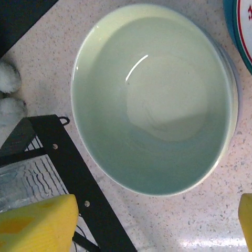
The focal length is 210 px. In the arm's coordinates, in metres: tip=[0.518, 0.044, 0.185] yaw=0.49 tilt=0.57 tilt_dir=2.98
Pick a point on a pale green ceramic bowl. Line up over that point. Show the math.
Pale green ceramic bowl: at (153, 99)
Going straight down, the gripper lands at: (222, 141)
Offset right in the image ≈ -0.077 m
Offset up in the image ≈ 0.049 m
Image right, in the arm's axes = (cos(yaw), sin(yaw)) = (cos(0.49), sin(0.49)) = (0.882, 0.471)
Image up, in the arm's axes = (-sin(yaw), cos(yaw)) = (-0.471, 0.882)
Move = offset right × image right + offset up × image up = -0.077 × (0.882, 0.471) + 0.049 × (-0.471, 0.882) = (-0.091, 0.007) m
New position = tip + move = (0.518, 0.044) + (-0.091, 0.007) = (0.427, 0.051) m
Length of the move = √((-0.091)² + 0.007²) = 0.091 m
Lined up to begin with (within 0.02 m)? 0.091 ≥ 0.02, so no
